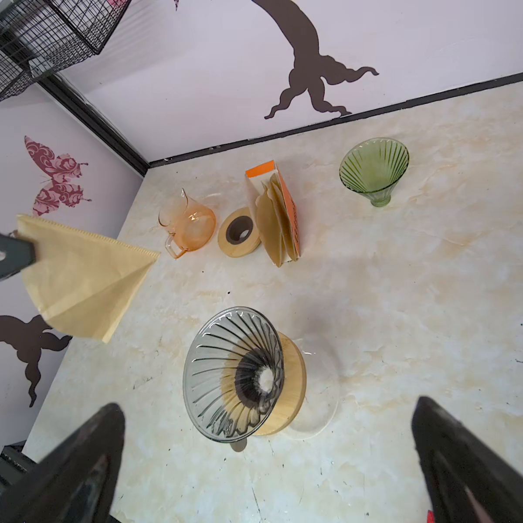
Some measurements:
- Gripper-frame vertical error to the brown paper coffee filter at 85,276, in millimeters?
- The up/down move of the end effector in its own frame that lines it up with the brown paper coffee filter at 85,276 is 35 millimeters down.
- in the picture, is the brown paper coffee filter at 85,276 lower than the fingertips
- No.
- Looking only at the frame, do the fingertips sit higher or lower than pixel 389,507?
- The fingertips are higher in the frame.
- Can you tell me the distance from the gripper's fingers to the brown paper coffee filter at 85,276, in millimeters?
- The fingertips are 199 millimeters from the brown paper coffee filter at 85,276.
